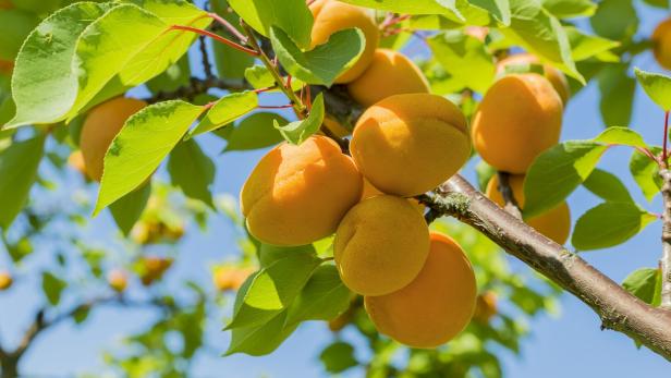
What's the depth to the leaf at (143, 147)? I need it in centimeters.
43.6 cm
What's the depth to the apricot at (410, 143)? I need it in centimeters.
44.0 cm
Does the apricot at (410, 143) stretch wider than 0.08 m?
no
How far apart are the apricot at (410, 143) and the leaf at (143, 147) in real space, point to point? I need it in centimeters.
11.0 cm
